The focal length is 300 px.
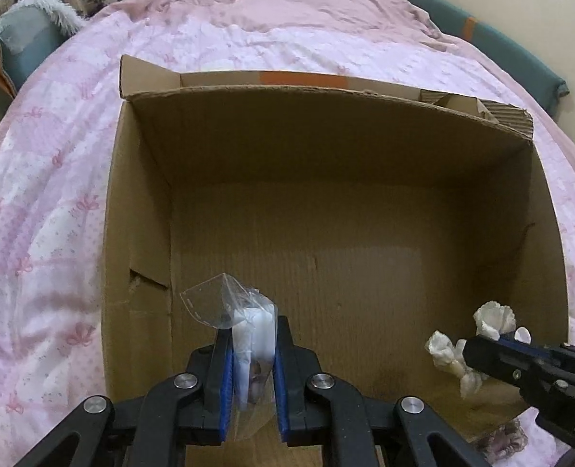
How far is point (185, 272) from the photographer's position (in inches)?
7.96

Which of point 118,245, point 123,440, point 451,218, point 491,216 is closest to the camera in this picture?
point 123,440

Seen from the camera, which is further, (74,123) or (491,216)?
(74,123)

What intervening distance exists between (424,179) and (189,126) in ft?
0.65

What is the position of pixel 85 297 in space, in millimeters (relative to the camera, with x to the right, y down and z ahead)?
(-164, 52, 198)

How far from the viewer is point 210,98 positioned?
0.13 m

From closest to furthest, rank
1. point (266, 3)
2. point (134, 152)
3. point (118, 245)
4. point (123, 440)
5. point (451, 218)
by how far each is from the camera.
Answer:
1. point (123, 440)
2. point (118, 245)
3. point (134, 152)
4. point (451, 218)
5. point (266, 3)

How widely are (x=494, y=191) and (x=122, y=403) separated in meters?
0.29

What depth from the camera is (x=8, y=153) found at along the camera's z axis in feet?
0.67

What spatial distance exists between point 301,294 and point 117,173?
14.8 centimetres

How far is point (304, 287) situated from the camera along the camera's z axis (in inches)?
8.37

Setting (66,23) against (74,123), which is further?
(66,23)

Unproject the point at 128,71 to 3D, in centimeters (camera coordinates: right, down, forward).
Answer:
(-8.2, -8.9, 12.5)

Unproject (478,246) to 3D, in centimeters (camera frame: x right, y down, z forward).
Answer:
(18.5, 1.0, 24.3)

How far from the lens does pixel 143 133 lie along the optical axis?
142mm

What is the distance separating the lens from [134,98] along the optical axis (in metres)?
0.12

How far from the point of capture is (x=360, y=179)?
0.778 ft

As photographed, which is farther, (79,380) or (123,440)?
(79,380)

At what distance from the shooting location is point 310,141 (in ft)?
0.58

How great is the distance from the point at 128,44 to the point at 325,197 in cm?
51.9

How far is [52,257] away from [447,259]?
1.153 feet

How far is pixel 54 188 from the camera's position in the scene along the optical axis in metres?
0.23

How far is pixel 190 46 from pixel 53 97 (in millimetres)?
319
